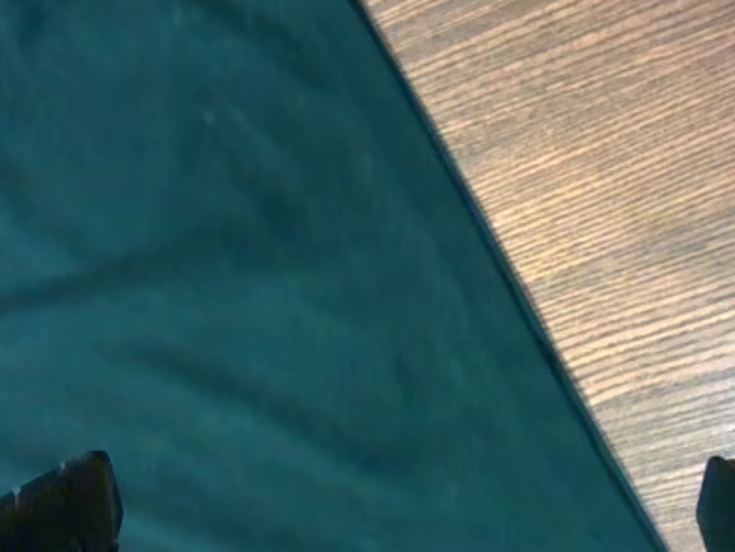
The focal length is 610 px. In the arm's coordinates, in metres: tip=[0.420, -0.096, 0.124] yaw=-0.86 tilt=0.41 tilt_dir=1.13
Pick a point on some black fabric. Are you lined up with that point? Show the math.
Black fabric: at (172, 274)
Spot straight below the gripper: (487, 335)
Gap right in the picture ≈ -0.131 m
Gap up in the picture ≈ 0.021 m
Picture right, in the arm's axes = (cos(yaw), sin(yaw)) = (cos(-0.86), sin(-0.86)) = (0.652, -0.758)
Picture up, in the arm's axes = (-sin(yaw), cos(yaw)) = (0.758, 0.652)
Move = gap right * picture right + gap up * picture up = -0.131 * (0.652, -0.758) + 0.021 * (0.758, 0.652) = (-0.069, 0.113) m
Target = tip + move = (0.420, -0.096) + (-0.069, 0.113) = (0.351, 0.017) m
Distance to move = sqrt((-0.069)^2 + 0.113^2) = 0.132 m
Lined up (within 0.02 m)? 0.132 >= 0.02, so no
